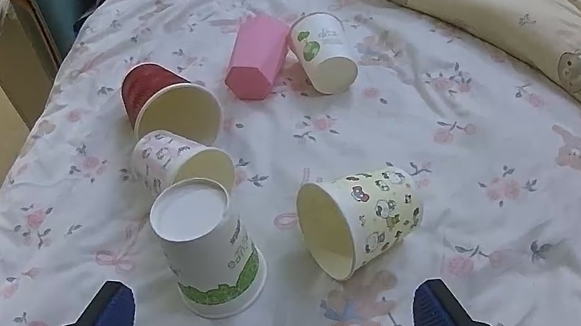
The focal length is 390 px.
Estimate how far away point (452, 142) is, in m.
0.342
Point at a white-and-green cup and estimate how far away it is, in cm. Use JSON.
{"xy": [210, 252], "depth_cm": 23.2}
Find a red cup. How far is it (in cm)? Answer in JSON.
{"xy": [165, 103], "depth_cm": 32.9}
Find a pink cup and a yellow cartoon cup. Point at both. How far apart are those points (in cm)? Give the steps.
Pink cup: at (258, 59), depth ≈ 40.6 cm
Yellow cartoon cup: at (362, 223), depth ≈ 23.6 cm
Difference in the image plane ≈ 17.2 cm
Depth difference = 40.6 − 23.6 = 17.0 cm
Straight-line distance = √(difference in the image plane² + depth difference²) = √(17.2² + 17.0²) = 24.2 cm
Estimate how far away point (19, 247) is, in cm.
32.3
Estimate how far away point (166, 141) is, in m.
0.311
